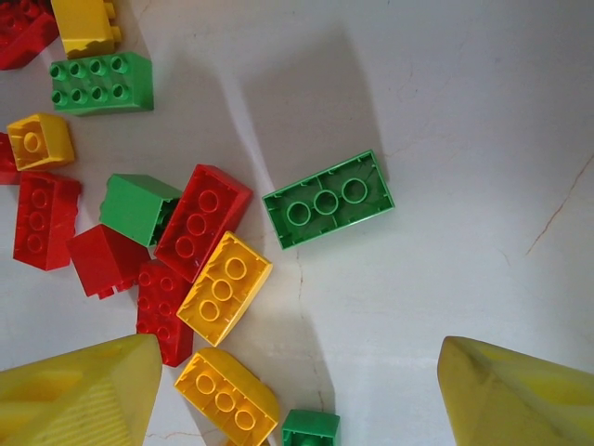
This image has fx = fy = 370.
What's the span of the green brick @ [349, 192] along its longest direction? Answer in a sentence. I'd put the green brick @ [349, 192] at 2.5 inches.
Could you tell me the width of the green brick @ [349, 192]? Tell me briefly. Somewhere near 1.2 inches.
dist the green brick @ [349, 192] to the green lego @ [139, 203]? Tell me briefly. About 4.8 inches.
